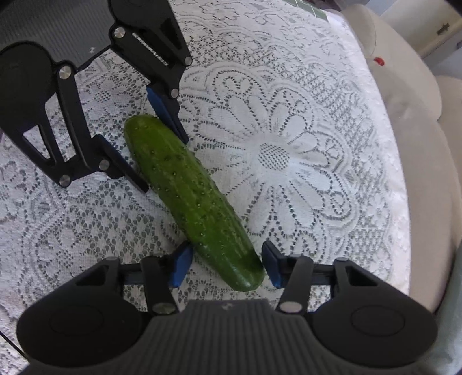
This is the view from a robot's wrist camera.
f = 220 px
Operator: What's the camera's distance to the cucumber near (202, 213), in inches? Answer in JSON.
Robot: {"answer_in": 5.0}
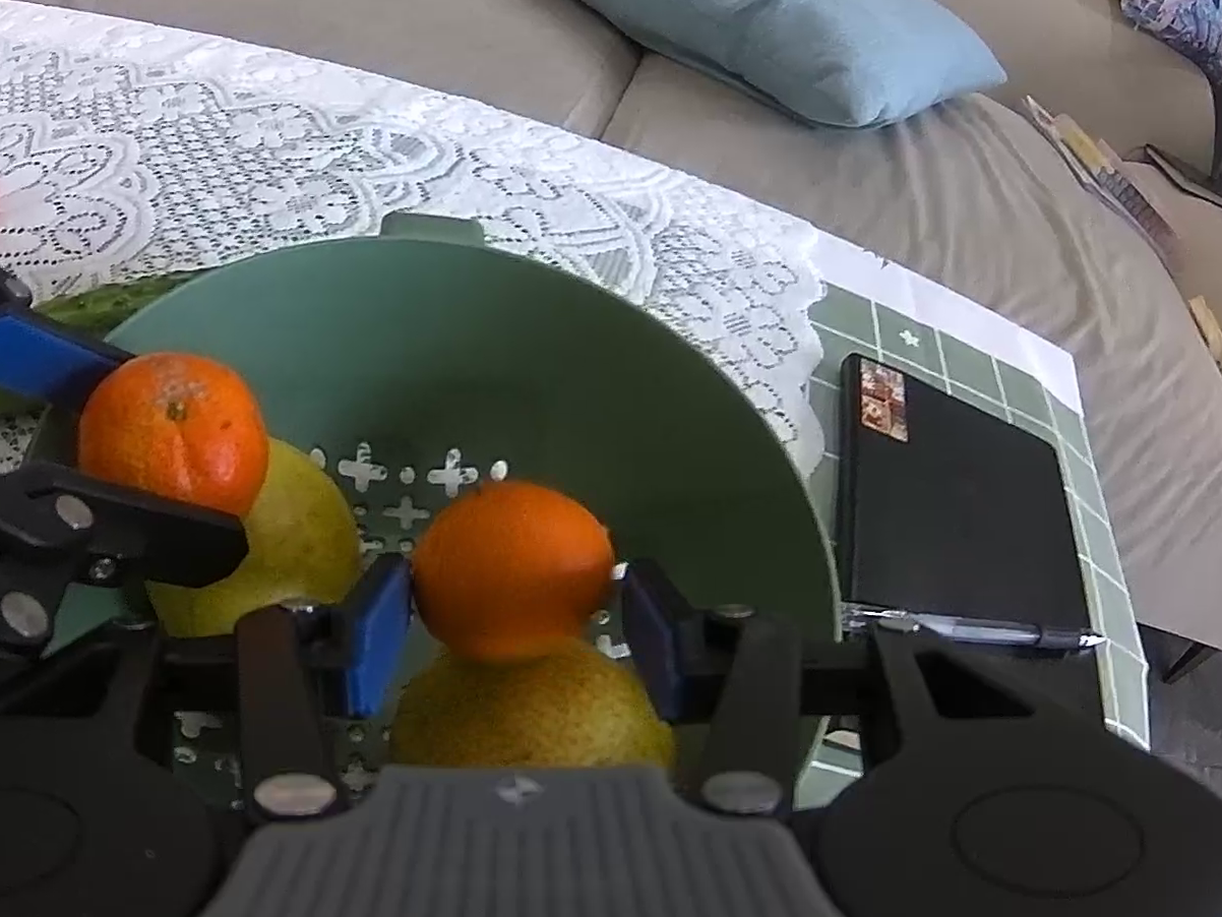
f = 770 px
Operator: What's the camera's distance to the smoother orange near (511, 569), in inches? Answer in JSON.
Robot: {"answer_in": 5.2}
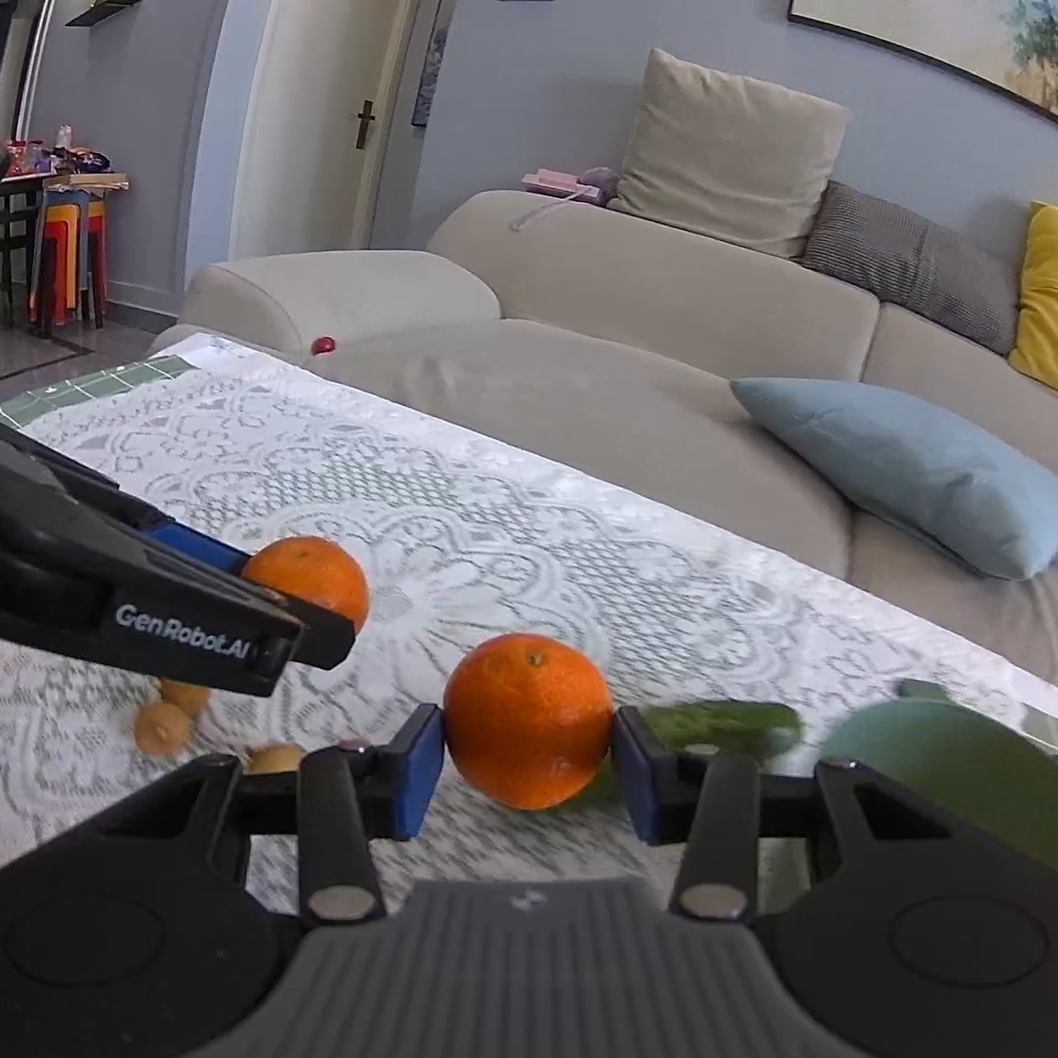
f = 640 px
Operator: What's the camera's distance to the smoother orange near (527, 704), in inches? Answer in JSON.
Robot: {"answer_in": 5.3}
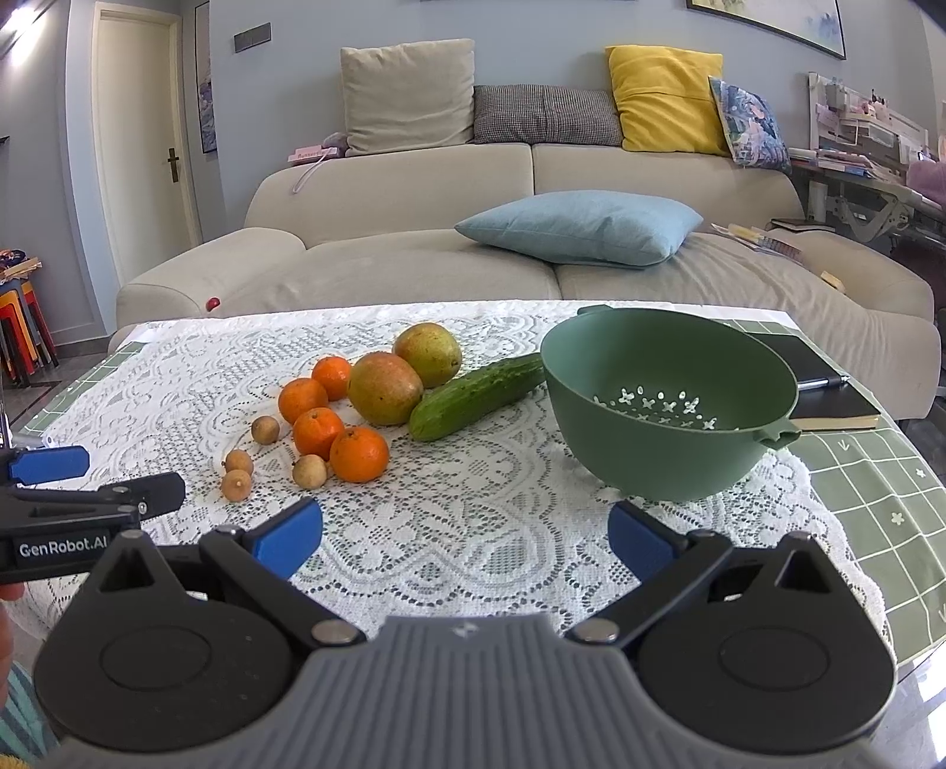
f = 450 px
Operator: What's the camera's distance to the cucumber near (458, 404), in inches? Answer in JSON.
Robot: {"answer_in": 14.2}
